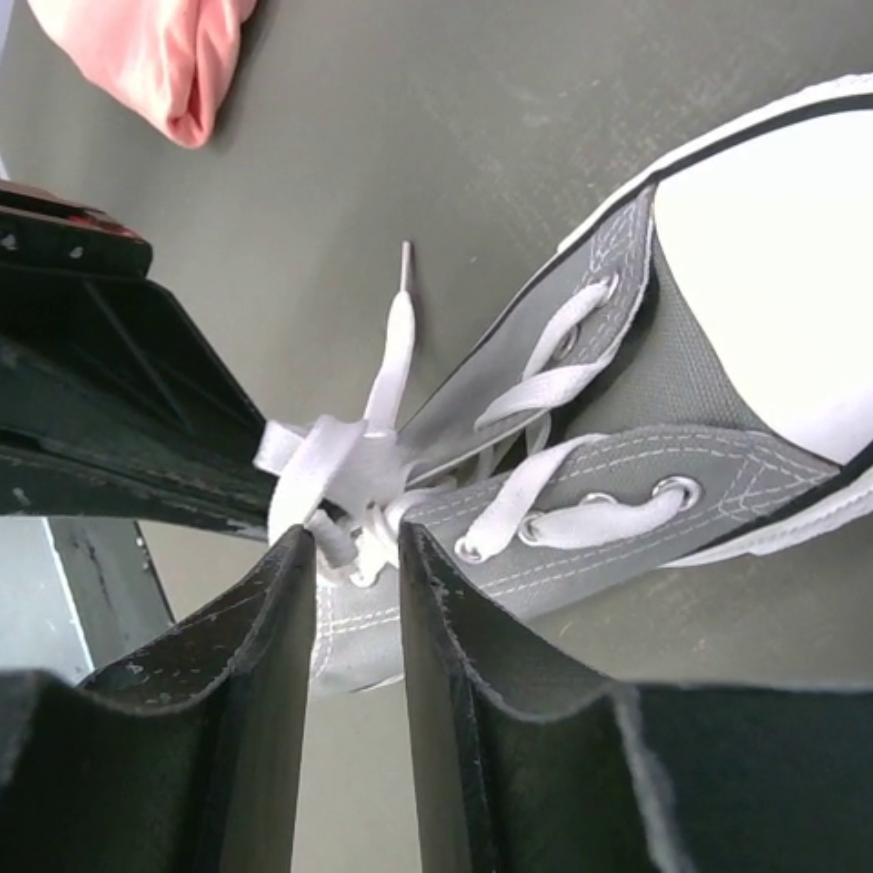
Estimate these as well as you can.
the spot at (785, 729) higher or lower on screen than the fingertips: lower
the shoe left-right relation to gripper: right
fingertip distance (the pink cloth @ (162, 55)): 27.4 cm
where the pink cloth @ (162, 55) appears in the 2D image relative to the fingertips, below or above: above
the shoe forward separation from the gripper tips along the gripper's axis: 1.9 cm
